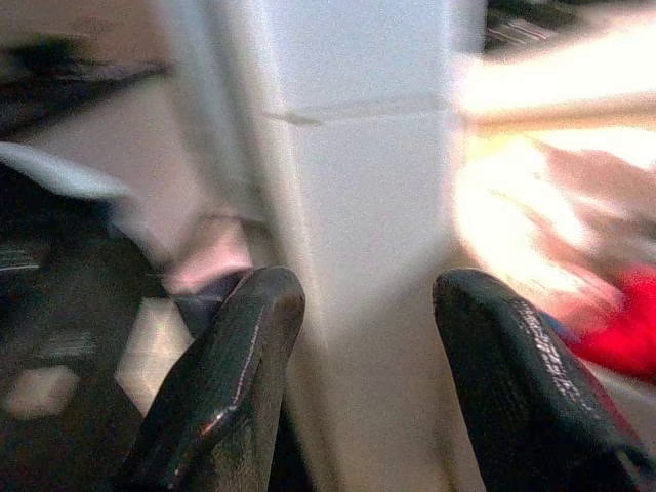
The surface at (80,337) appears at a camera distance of 19.9 centimetres.
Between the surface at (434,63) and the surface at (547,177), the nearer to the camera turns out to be the surface at (434,63).
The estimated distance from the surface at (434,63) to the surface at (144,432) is 27.8 centimetres.
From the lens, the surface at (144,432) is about 5.9 centimetres away.
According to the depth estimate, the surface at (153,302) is 27.0 centimetres from the camera.
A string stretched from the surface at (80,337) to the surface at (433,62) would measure 26.2 centimetres.
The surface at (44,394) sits 17.3 centimetres from the camera.
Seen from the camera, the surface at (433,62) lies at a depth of 27.2 centimetres.
